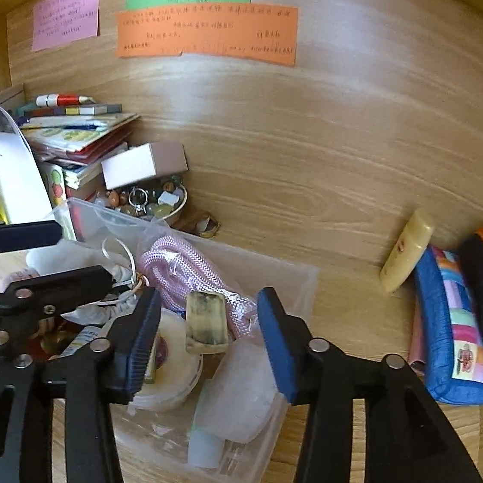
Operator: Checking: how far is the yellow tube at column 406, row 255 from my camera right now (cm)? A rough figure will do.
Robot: Maybe 23 centimetres.
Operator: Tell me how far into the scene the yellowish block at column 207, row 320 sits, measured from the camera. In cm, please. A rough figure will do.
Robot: Roughly 15 centimetres from the viewpoint.
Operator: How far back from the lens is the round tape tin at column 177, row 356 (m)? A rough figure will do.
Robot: Approximately 0.15 metres.
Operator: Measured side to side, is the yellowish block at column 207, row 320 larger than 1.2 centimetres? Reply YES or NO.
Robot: YES
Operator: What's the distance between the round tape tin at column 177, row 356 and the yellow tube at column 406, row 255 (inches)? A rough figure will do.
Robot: Just about 10 inches.
